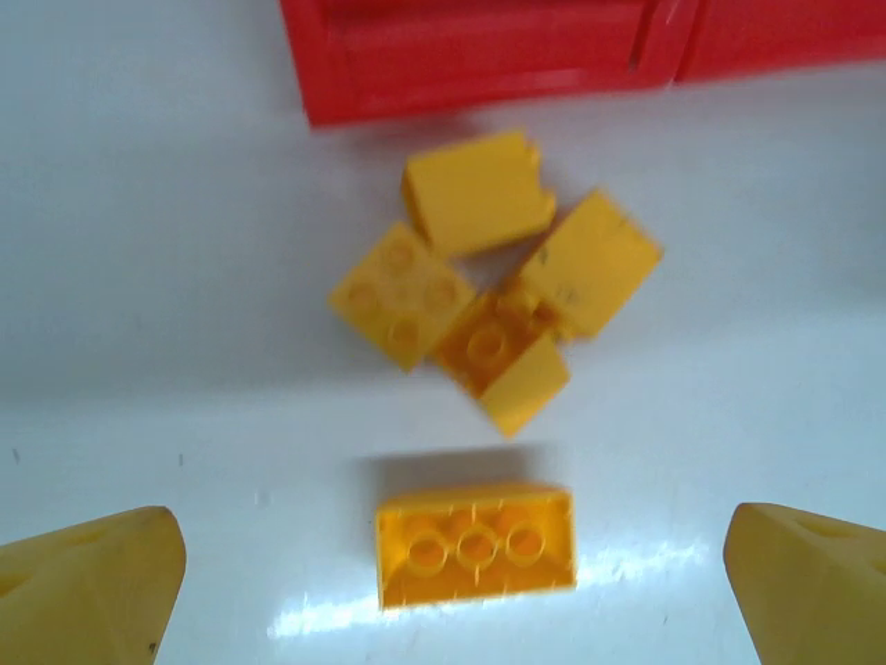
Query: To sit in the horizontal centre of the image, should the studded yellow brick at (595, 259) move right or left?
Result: Left.
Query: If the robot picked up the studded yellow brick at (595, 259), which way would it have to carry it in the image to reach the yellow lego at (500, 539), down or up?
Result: Down.
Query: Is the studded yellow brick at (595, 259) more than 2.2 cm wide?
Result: Yes.
